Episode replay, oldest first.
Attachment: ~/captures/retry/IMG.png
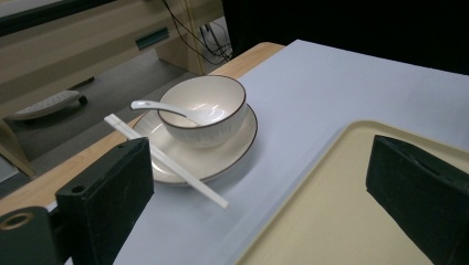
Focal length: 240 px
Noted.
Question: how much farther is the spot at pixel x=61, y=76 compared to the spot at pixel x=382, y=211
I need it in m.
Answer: 0.873 meters

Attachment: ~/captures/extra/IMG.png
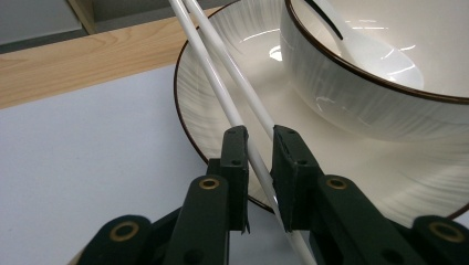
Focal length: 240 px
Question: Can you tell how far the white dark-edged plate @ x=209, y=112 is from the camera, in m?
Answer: 0.143 meters

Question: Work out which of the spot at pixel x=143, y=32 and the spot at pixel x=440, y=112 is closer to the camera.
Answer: the spot at pixel x=440, y=112

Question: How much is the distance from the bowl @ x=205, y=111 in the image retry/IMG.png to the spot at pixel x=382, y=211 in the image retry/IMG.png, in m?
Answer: 0.244 meters

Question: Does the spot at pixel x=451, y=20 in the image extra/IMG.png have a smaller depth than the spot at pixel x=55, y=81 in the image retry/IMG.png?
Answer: yes

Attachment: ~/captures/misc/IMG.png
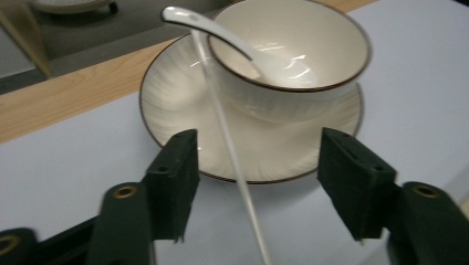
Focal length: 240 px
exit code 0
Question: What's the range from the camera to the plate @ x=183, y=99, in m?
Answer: 0.213 meters

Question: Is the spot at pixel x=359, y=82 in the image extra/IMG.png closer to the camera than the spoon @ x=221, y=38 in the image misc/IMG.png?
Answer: yes

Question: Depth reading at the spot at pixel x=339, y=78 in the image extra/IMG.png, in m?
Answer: 0.087 meters

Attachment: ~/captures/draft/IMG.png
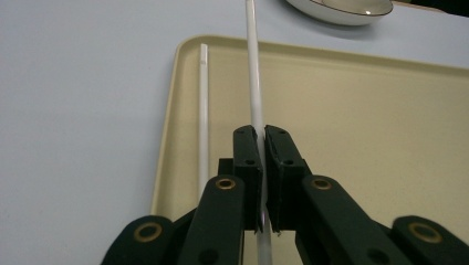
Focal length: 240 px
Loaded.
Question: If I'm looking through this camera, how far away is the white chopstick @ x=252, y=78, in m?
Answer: 0.137 meters

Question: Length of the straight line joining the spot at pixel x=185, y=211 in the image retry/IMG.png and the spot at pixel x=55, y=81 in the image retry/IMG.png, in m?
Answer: 1.185 meters

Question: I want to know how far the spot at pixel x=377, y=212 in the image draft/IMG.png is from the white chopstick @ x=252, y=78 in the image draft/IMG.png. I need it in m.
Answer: 0.115 meters

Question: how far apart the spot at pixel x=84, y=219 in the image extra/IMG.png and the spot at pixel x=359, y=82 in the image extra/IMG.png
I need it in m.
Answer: 0.143 meters

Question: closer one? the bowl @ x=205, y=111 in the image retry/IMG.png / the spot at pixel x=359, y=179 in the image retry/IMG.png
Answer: the spot at pixel x=359, y=179 in the image retry/IMG.png

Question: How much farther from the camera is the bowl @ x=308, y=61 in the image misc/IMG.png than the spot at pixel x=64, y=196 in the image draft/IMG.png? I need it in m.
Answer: 0.081 meters

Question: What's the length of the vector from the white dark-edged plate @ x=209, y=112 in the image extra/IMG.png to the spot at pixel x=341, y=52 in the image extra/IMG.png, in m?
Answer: 0.078 meters

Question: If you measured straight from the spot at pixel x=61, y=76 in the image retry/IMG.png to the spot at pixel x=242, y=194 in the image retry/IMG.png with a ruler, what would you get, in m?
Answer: 1.215 meters

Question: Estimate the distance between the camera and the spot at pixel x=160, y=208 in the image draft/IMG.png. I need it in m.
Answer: 0.122 meters

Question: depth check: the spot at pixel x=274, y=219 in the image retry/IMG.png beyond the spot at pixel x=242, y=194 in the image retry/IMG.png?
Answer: no

